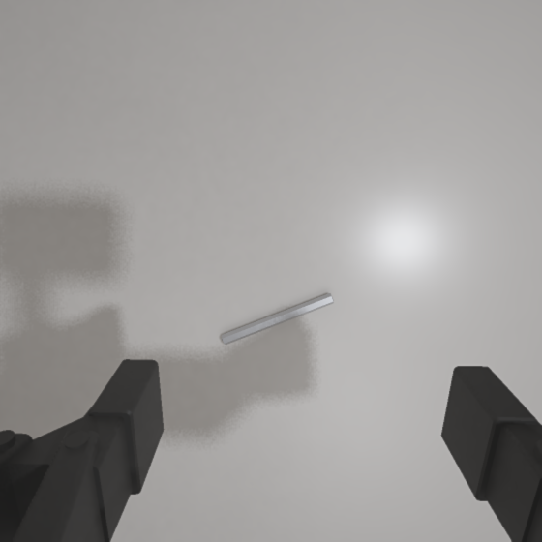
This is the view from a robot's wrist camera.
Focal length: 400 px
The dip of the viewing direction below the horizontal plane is 86°.
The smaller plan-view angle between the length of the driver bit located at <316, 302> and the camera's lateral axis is 21°.
